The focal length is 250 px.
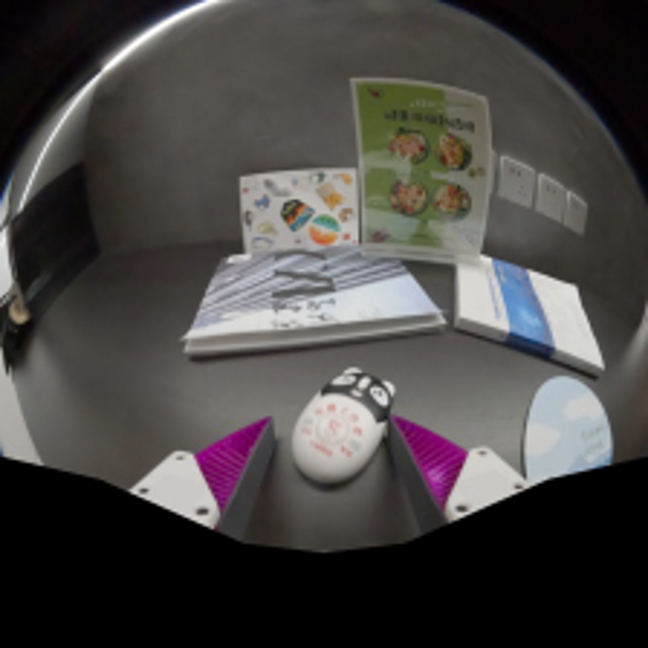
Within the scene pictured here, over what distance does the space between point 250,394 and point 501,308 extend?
327mm

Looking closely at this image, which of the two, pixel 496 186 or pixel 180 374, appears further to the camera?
pixel 496 186

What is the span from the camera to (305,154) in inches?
15.16

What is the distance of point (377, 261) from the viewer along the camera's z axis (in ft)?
1.289

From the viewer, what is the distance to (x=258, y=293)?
1.075 feet

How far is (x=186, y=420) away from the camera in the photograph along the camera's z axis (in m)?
0.198

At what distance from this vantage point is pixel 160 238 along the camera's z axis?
1.762ft

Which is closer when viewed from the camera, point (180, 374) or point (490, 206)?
point (180, 374)

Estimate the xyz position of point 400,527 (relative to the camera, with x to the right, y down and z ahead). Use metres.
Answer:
(0.054, 0.145, 0.127)

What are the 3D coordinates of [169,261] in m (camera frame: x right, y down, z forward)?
(-0.346, -0.137, 0.476)

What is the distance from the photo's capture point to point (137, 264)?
0.493 meters

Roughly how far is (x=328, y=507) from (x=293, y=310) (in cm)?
21.4

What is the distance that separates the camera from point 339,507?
14.5 cm

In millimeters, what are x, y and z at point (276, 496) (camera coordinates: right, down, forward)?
(-35, 127, 151)

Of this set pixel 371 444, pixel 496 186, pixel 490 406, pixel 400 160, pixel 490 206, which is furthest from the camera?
pixel 490 206

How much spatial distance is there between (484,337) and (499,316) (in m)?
0.033

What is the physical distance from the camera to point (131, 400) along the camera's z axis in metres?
0.207

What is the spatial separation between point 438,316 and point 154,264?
0.575 meters

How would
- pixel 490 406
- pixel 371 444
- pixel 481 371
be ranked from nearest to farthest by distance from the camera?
pixel 371 444
pixel 490 406
pixel 481 371

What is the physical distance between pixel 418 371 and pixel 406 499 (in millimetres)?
130

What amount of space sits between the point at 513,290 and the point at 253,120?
546mm

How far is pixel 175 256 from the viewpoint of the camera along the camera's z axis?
0.497 metres

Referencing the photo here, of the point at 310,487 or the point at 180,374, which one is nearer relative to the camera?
the point at 310,487
